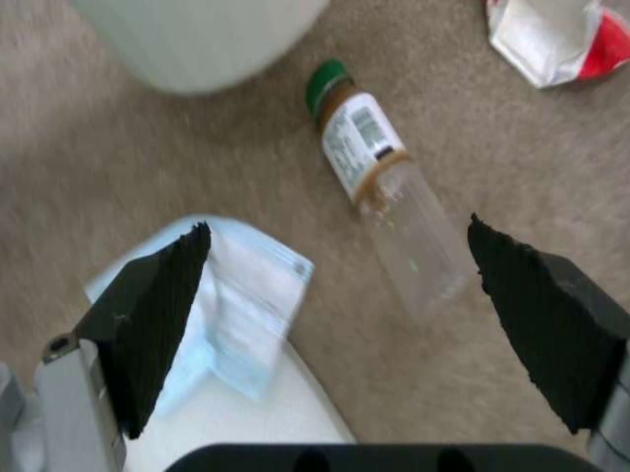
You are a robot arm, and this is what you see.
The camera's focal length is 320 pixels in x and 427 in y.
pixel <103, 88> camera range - 30.8 cm
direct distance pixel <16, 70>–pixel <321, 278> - 33.9 cm
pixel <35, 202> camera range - 26.8 cm
